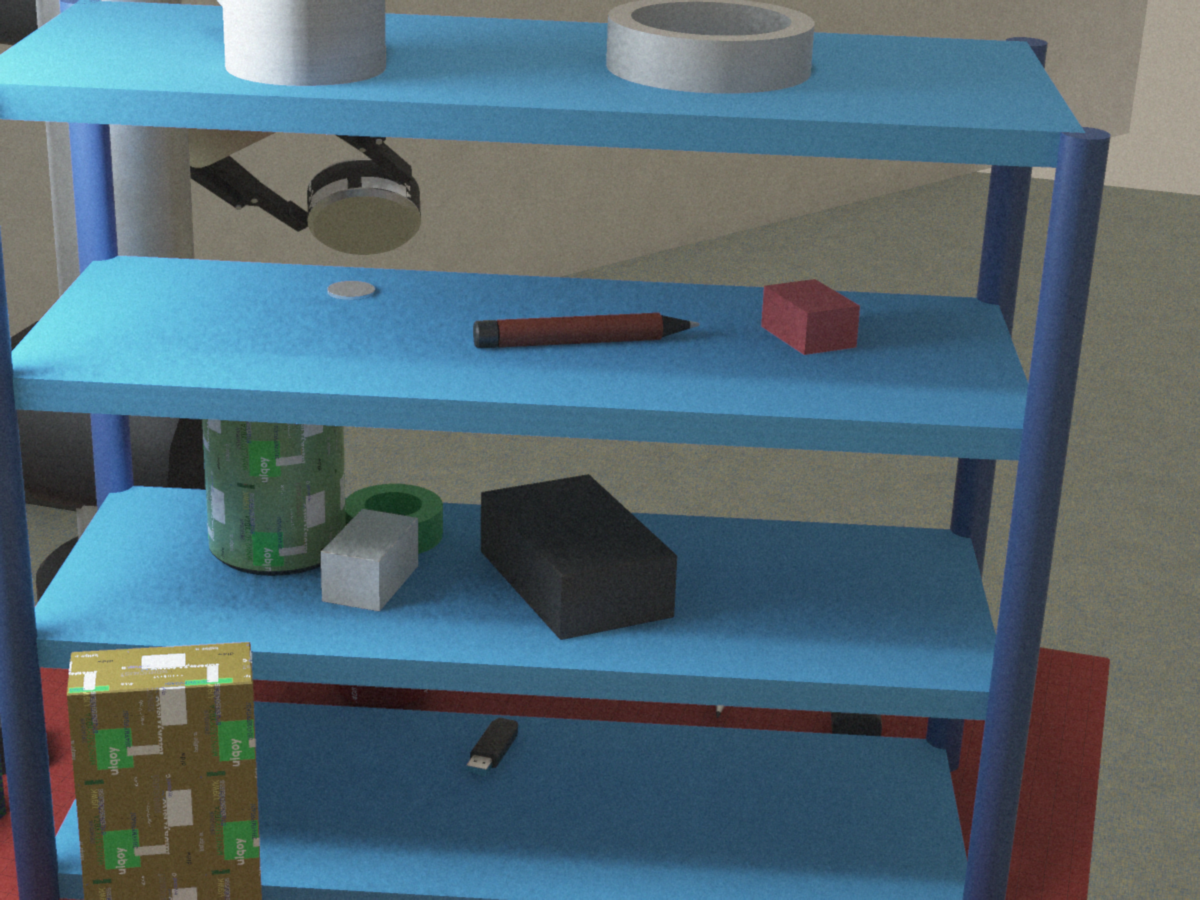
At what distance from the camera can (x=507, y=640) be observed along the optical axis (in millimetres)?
1021

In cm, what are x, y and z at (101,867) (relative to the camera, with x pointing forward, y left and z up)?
(96.2, 23.7, -19.8)

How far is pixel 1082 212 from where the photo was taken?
0.880 m

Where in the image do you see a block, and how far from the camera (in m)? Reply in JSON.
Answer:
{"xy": [369, 559], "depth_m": 1.033}

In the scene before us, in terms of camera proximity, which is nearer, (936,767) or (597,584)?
(597,584)

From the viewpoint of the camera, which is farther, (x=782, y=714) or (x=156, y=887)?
(x=782, y=714)

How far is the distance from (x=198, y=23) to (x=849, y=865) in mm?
558

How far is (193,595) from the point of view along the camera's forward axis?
3.456 feet

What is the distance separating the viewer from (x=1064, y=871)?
1121 mm

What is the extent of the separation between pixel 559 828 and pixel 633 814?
0.144 feet

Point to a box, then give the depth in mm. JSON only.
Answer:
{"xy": [577, 556], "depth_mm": 1027}

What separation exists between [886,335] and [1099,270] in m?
4.000

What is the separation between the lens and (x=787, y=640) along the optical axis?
40.56 inches

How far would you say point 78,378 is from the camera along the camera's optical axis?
95.1 cm

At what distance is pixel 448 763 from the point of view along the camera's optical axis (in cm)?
117.1

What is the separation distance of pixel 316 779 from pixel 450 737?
3.45 inches

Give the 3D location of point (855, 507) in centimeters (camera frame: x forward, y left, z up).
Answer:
(360.7, -45.6, -10.3)

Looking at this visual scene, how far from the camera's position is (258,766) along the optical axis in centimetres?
116.2

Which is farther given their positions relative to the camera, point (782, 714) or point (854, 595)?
point (782, 714)
